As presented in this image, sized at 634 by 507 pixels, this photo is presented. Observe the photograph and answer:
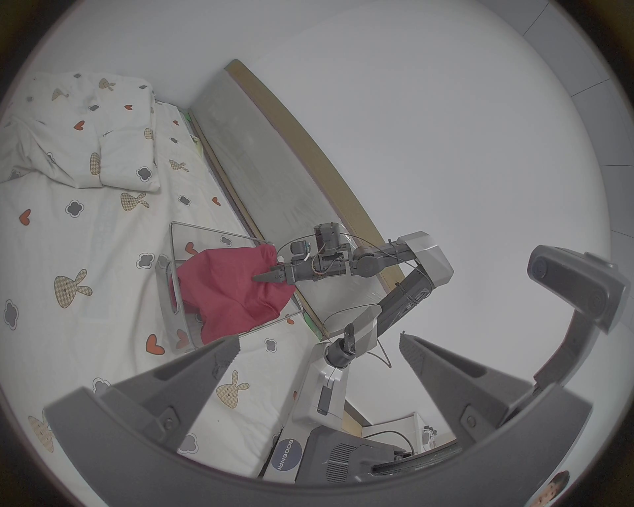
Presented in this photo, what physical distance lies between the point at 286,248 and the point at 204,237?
1.000 ft

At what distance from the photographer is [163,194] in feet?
1.268

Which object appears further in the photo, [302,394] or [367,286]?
[367,286]

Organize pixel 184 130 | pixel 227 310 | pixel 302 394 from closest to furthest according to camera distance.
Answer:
pixel 227 310 → pixel 302 394 → pixel 184 130

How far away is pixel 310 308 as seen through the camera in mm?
708

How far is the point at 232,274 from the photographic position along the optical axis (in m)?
0.361

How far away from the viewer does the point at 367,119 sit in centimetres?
61.4

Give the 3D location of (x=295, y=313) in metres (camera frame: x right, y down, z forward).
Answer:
(-0.087, 0.231, 0.651)

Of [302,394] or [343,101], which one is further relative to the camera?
[343,101]

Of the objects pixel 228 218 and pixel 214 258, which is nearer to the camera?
pixel 214 258

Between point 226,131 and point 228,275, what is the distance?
715 mm

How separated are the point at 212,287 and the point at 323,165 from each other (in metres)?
0.621

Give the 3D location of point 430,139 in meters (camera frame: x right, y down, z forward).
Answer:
(0.479, -0.489, 0.561)

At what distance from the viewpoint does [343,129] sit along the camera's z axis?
64.8 cm

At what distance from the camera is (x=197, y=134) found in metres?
0.666

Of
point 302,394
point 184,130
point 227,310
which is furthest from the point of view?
point 184,130

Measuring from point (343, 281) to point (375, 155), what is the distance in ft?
1.783

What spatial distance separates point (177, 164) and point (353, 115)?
0.755 metres

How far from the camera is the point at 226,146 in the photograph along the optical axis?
64.6 centimetres

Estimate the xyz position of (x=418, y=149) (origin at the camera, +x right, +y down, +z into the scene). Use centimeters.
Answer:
(42.5, -44.2, 58.5)

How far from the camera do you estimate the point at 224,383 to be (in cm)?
29.0

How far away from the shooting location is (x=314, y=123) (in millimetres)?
672

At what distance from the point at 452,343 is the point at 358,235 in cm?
76.5
